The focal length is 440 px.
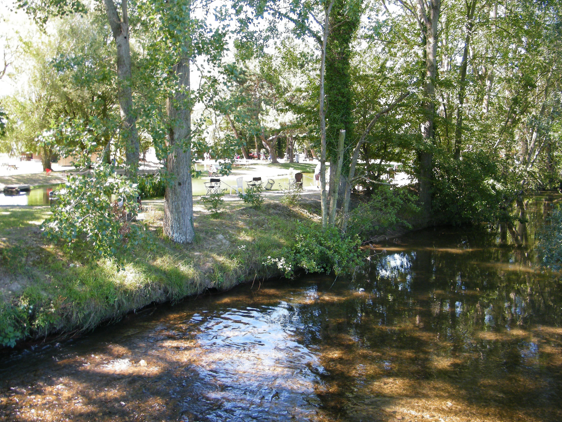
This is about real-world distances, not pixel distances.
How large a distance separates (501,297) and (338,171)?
17.9ft

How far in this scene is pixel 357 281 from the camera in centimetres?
1239

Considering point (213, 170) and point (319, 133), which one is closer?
point (319, 133)

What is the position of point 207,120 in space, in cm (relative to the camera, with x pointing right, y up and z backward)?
(-162, 202, -979)

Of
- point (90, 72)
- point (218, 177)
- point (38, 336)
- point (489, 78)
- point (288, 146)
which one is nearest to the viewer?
point (38, 336)

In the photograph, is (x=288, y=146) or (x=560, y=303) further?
(x=288, y=146)

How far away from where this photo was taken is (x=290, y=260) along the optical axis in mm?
11292

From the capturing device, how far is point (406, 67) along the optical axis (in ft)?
52.0

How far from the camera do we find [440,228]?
803 inches

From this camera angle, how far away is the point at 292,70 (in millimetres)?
16751

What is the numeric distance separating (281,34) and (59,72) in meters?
6.44

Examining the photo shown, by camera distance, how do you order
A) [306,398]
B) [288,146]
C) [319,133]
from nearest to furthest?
1. [306,398]
2. [319,133]
3. [288,146]

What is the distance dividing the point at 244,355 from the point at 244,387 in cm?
104

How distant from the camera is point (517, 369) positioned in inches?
286

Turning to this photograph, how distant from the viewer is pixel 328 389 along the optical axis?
22.0ft

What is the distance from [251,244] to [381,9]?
12.9 m

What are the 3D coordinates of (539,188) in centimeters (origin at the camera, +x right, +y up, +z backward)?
(1590, 139, -2701)

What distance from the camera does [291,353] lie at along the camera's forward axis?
7.88 m

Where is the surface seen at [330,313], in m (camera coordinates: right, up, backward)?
(1.11, -2.29, -9.87)

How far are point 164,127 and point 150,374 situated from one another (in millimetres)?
4713

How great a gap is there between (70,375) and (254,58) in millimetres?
10798

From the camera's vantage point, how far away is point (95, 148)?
26.2ft

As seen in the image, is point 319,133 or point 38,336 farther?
point 319,133
